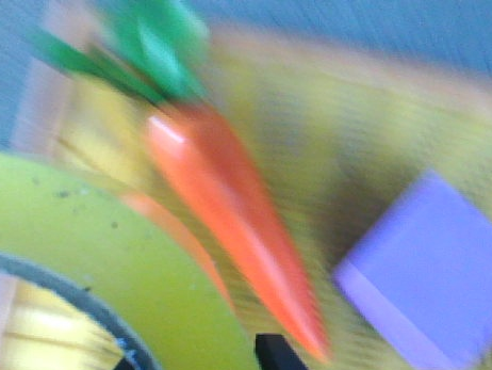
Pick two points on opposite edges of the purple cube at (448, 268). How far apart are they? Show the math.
True size ≈ 7.7 cm
Endpoints: (386, 337), (491, 223)
Size in the image = sqrt((491 - 386)^2 + (337 - 223)^2) = 155 px
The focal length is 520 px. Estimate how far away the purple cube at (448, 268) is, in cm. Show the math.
Distance from the camera = focal length * true size / size in the image = 520 * 7.7 / 155 = 25.8 cm
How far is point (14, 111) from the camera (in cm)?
33.2
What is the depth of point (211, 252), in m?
0.31
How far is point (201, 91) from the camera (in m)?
0.27
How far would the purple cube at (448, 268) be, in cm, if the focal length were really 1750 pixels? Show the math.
Distance from the camera = focal length * true size / size in the image = 1750 * 7.7 / 155 = 86.9 cm
